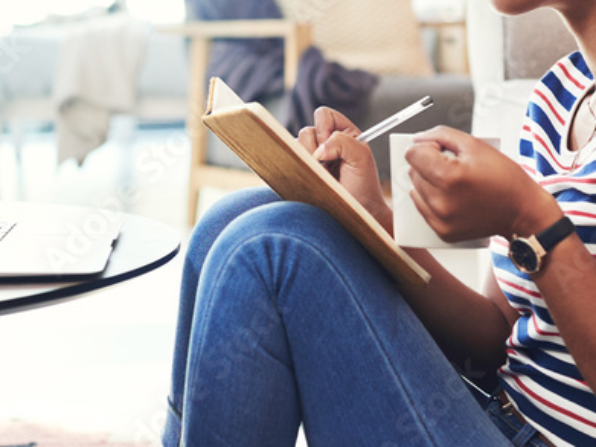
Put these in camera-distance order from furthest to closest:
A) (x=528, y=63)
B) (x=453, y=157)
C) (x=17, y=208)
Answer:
(x=528, y=63), (x=17, y=208), (x=453, y=157)

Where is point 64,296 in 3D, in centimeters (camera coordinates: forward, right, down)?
(83, -18, 5)

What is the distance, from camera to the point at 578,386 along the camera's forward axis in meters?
0.82

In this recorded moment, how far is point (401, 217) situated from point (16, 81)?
3228mm

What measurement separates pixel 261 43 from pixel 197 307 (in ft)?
8.86

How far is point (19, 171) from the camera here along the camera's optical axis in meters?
4.06

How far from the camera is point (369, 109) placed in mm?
3145

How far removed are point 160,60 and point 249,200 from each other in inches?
135

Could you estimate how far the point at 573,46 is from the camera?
6.07 feet

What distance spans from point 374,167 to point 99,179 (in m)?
3.80

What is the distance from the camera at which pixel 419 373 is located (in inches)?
30.1

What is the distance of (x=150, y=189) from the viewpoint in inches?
172

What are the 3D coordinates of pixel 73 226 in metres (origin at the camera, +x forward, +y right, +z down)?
(1.09, -0.22, 0.00)

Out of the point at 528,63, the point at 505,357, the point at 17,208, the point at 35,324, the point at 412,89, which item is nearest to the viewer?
the point at 505,357

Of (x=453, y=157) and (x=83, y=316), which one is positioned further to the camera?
(x=83, y=316)

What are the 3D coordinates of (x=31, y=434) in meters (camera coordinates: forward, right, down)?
(1.65, -0.40, 0.31)

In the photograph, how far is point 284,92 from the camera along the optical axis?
3.30 m

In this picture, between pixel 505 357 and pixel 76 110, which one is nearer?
pixel 505 357

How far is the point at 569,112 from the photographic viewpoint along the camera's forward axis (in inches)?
38.2

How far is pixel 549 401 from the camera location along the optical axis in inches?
33.3

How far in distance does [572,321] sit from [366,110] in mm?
2440

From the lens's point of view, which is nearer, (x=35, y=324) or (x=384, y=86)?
(x=35, y=324)

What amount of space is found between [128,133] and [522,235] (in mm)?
4691
